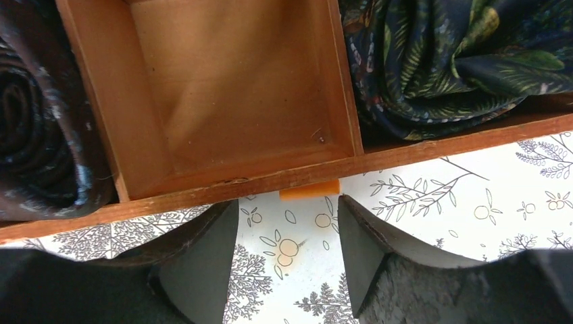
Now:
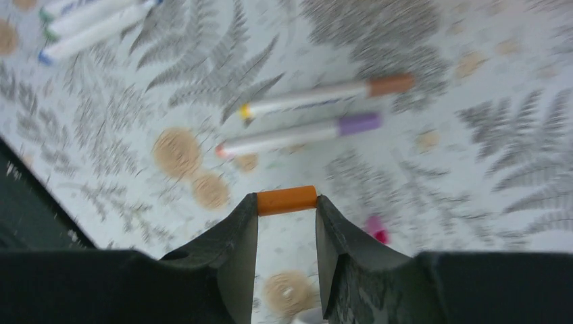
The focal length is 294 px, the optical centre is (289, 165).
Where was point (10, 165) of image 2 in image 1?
out of view
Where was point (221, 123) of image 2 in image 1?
out of view
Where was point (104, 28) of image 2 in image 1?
out of view
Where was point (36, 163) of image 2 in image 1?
out of view
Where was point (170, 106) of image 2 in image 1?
out of view
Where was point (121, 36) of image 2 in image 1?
out of view
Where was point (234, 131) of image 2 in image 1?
out of view
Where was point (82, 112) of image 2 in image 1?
out of view
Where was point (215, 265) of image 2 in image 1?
on the gripper
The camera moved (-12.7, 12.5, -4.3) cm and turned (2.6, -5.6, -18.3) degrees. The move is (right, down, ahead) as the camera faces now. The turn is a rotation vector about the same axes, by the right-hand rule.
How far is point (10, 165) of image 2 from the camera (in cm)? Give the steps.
Match in image 1: out of view, so can't triangulate
Depth ≈ 25.3 cm
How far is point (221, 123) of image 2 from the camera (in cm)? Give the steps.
Match in image 1: out of view, so can't triangulate
Depth ≈ 22.8 cm
